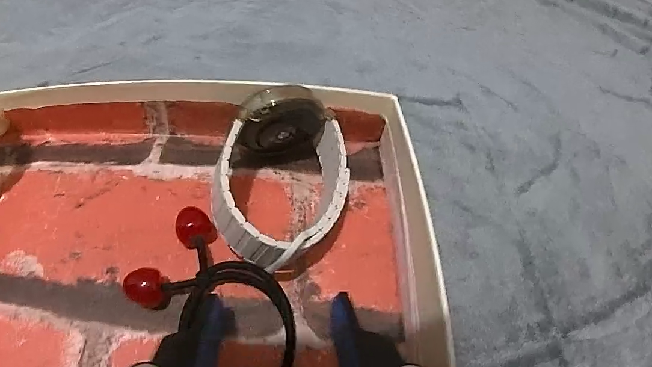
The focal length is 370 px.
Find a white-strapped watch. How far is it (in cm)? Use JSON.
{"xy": [278, 124], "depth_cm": 15.5}
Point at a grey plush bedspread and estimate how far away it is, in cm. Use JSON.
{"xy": [581, 132], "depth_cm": 21.2}
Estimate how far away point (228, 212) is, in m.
0.129
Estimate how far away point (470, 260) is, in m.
0.156
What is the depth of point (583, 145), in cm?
20.4
